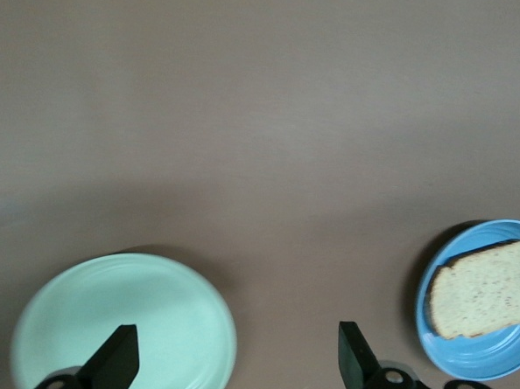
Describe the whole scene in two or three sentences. A pale mint-green plate with no food on it sits at the lower left of a plain brownish-grey surface, and a blue plate holding a slice of bread is partly cut off at the right edge. Two dark gripper fingers reach in from the bottom of the view. The rest of the surface is bare.
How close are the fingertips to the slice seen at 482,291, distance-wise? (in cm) 36.2
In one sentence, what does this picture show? It shows a robot gripper's dark fingers over a brownish-grey surface with a mint-green plate on the left and a slice of bread on a blue plate on the right.
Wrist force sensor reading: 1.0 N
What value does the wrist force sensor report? 1.0 N
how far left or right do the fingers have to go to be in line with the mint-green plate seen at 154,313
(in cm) 9.8 left
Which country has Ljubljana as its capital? Slovenia
